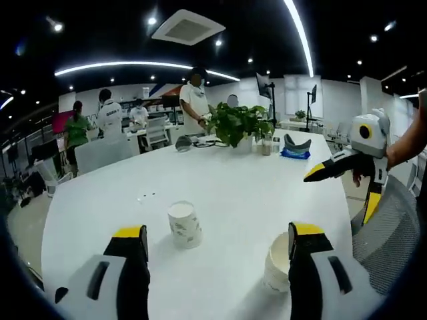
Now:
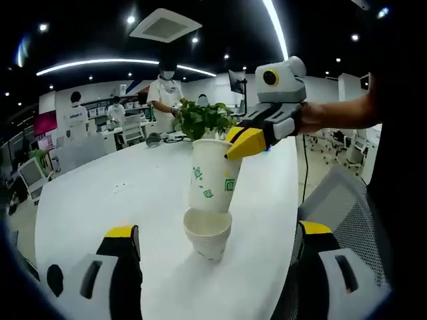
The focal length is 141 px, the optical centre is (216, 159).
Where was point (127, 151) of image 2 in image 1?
[154, 154]
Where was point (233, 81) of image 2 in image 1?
[261, 85]
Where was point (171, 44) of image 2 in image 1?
[194, 47]
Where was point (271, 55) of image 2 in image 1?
[295, 59]
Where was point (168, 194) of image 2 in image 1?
[211, 209]
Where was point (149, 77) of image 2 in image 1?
[172, 80]
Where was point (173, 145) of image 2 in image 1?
[205, 150]
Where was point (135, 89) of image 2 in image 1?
[158, 92]
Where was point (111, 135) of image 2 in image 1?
[134, 137]
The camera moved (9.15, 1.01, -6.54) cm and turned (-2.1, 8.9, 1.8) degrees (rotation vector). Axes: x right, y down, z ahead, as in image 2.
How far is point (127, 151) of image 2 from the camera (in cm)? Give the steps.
Same point in image 1: (154, 154)
Lens distortion: too large to triangulate
Estimated depth ≈ 91.6 cm
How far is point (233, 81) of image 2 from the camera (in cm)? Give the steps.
Same point in image 1: (261, 85)
Lens distortion: too large to triangulate
Estimated depth ≈ 199.0 cm
